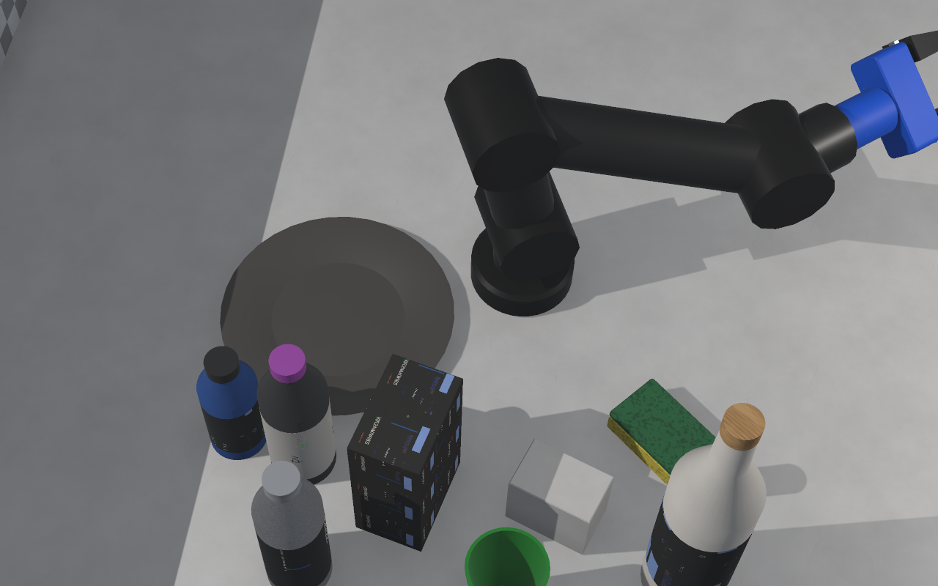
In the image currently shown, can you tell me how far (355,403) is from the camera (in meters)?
1.361

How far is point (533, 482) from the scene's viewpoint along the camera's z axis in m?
1.258

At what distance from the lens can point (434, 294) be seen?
1.429 metres

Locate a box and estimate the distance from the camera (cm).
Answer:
(406, 451), 117.2 cm

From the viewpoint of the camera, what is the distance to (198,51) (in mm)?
1609

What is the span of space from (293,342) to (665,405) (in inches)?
14.28

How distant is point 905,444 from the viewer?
53.75 inches

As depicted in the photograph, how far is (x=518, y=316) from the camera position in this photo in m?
1.432

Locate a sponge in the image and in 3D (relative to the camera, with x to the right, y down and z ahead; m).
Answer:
(657, 428), at (0.174, 0.125, 1.337)

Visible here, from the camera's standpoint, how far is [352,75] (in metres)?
1.594

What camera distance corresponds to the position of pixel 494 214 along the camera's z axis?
1.334 meters

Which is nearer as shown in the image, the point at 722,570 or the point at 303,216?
the point at 722,570

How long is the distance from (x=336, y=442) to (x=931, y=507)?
0.552 m

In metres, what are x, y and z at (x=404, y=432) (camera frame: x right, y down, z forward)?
(-0.052, 0.114, 1.181)

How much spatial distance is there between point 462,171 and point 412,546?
426 millimetres

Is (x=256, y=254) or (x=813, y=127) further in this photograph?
(x=256, y=254)

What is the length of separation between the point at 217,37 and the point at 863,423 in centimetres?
81.1

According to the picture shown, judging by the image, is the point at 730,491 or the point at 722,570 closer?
the point at 730,491

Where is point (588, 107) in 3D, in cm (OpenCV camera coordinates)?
(10.2, -15.9, 123.6)
